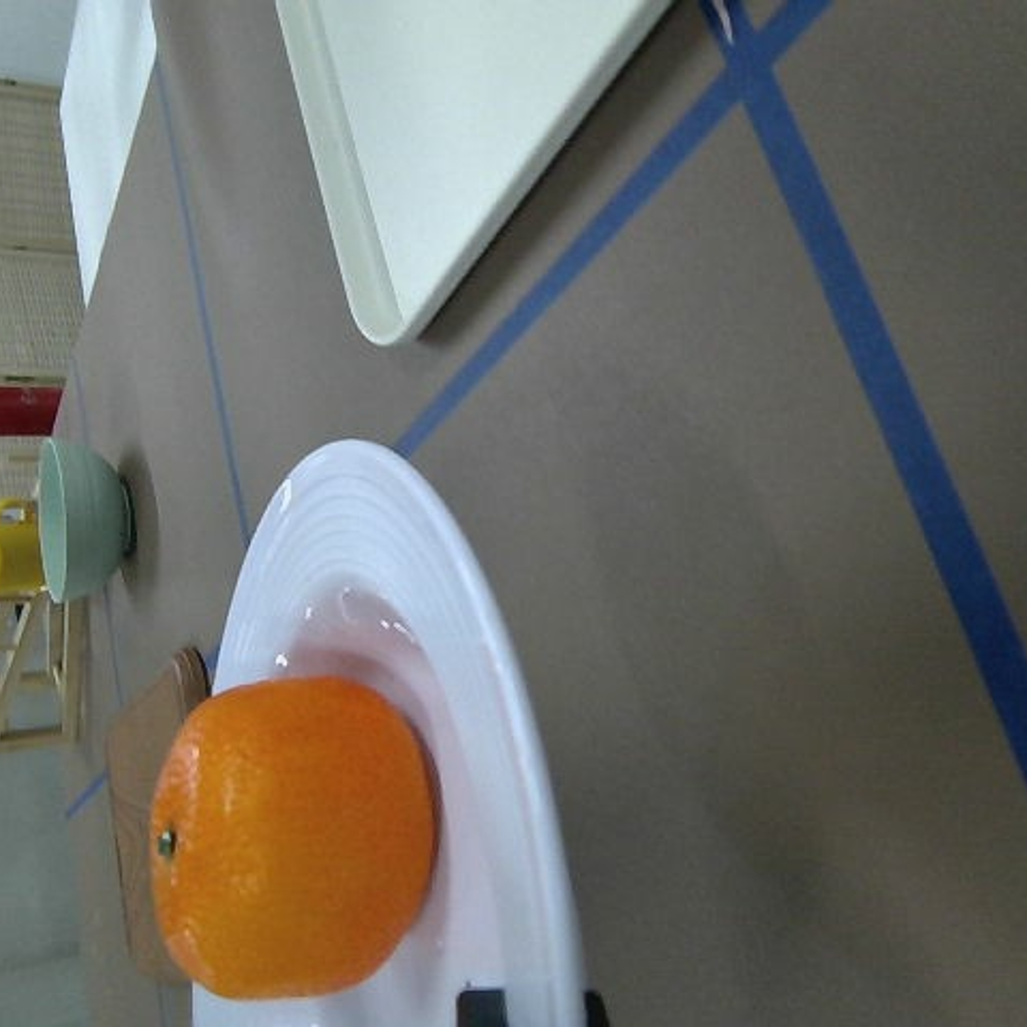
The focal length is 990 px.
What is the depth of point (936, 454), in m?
0.20
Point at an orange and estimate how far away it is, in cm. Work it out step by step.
Location: (296, 796)
Edge pixels: (152, 838), (435, 838)
Size in pixels = 435 − 152 = 283 px
Real size ≈ 5.8 cm
Distance from the camera = focal length × real size ÷ size in pixels = 990 × 5.8 ÷ 283 = 20.3 cm
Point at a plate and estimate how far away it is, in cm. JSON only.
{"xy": [362, 587], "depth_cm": 21.1}
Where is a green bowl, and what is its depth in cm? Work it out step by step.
Location: (86, 508)
Edge pixels: (86, 448), (86, 593)
Size in pixels = 593 − 448 = 145 px
Real size ≈ 11.8 cm
Distance from the camera = focal length × real size ÷ size in pixels = 990 × 11.8 ÷ 145 = 80.6 cm
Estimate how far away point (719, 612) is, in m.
0.25
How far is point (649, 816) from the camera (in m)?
0.28
